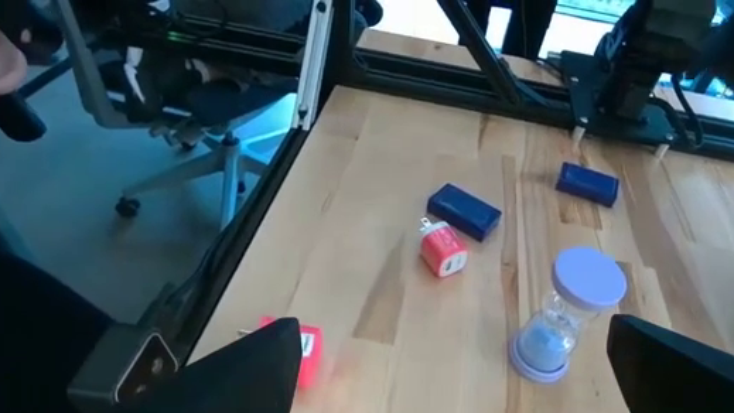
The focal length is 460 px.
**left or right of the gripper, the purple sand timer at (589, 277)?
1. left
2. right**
2

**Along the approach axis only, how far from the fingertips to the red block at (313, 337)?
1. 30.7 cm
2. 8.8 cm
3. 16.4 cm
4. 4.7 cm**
3

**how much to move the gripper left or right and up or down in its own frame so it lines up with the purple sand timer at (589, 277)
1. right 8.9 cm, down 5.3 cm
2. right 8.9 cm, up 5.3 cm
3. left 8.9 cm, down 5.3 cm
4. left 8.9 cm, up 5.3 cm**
1

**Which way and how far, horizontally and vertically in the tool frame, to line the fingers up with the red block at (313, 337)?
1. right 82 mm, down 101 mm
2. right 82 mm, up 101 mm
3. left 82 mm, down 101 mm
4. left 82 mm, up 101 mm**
3

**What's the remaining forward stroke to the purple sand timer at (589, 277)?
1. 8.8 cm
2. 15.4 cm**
2

